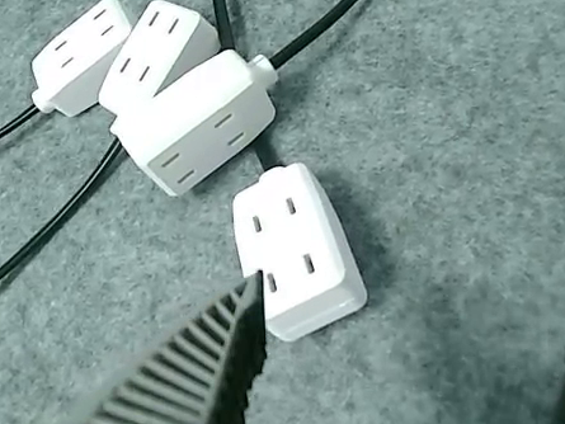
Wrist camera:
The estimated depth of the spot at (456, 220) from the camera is 0.162 metres.
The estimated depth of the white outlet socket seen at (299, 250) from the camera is 0.154 metres.
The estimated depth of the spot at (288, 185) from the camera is 0.166 metres.
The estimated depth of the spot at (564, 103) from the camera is 0.160 metres.
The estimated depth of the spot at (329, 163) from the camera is 0.185 metres.
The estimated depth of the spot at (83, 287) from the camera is 0.209 metres.
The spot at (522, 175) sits 0.158 metres from the camera.
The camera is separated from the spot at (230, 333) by 0.106 metres.
